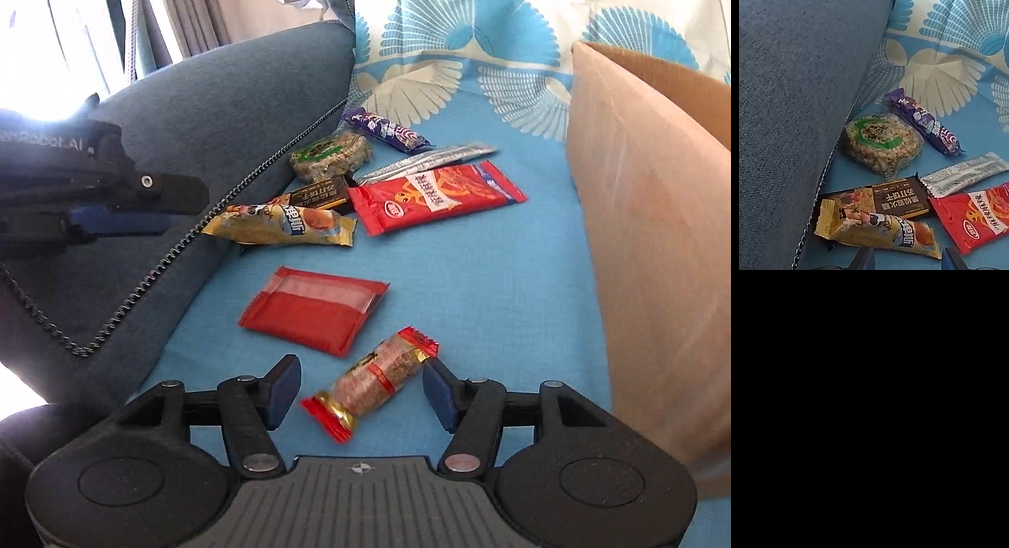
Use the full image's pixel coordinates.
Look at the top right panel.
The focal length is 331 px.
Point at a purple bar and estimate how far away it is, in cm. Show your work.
Pixel: (924, 121)
Endpoints: (888, 92), (958, 155)
Span in pixels = sqrt((958 - 888)**2 + (155 - 92)**2) = 94 px
Physical span ~ 12.1 cm
Depth = focal length * physical span / span in pixels = 331 * 12.1 / 94 = 42.6 cm
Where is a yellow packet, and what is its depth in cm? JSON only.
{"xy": [876, 229], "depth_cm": 25.1}
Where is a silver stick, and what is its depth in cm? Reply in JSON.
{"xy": [966, 174], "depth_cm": 38.0}
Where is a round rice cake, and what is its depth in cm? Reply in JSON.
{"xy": [882, 143], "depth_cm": 35.4}
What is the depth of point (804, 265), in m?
0.229
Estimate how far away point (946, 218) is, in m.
0.306
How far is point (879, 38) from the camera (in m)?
0.418
